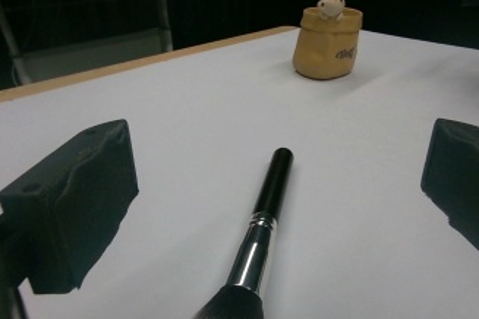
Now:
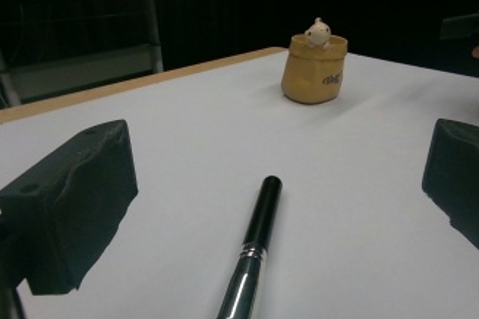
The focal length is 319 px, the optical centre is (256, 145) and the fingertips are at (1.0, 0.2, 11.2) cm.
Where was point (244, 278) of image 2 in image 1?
[253, 247]
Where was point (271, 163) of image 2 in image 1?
[282, 138]
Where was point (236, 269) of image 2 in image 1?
[245, 240]
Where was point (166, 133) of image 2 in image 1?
[174, 110]
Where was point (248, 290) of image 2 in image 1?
[258, 258]
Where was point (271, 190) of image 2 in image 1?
[282, 162]
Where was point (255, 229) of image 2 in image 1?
[265, 198]
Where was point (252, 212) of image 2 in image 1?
[262, 186]
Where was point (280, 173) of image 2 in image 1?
[291, 147]
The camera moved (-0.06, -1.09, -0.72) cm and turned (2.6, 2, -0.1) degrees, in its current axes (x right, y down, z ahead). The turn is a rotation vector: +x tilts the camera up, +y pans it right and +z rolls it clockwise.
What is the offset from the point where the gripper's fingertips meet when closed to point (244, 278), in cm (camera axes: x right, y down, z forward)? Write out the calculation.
Match in image 1: (253, 247)
Lens distortion: small
Corrected for the turn = (253, 247) rotated by (-2.6, -2, 0.1) degrees = (242, 263)
Shift in y = 263 - 278 = -15 px
Pixels from centre = 263 - 145 = 118 px
Depth = (focal length * move down - pixels from centre * move ahead) / shift = (319 * (-1.09) - 118 * (-0.72)) / (-15) = (-347.71 - (-84.96)) / (-15) = -262.75 / (-15) = 17.5 cm
Right of the camera = (x - centre x) * depth / focal length = (244 - 256) * 17.5 / 319 = -0.7 cm
Down from the camera = (y - centre y) * depth / focal length = (278 - 145) * 17.5 / 319 = 7.3 cm
From the fingertips = (right, down, depth) - fingertips = (-0.7, 7.3, 17.5) - (1.0, 0.2, 11.2) = (-1.7, 7.1, 6.3) cm
If I closed now, would that point be between the fingertips? no
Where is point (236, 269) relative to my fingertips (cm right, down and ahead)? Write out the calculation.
Match in image 1: (245, 240)
Lens distortion: small, but the shift is too small to rely on once the turn is undone
Estimated depth ~ 17.7 cm
Right of the camera = (x - centre x) * depth / focal length = (236 - 256) * 17.7 / 319 = -1.1 cm
Down from the camera = (y - centre y) * depth / focal length = (269 - 145) * 17.7 / 319 = 6.9 cm
From the fingertips = (right, down, depth) - fingertips = (-1.1, 6.9, 17.7) - (1.0, 0.2, 11.2) = (-2.1, 6.7, 6.5) cm
If I closed now, would that point be between the fingertips? no
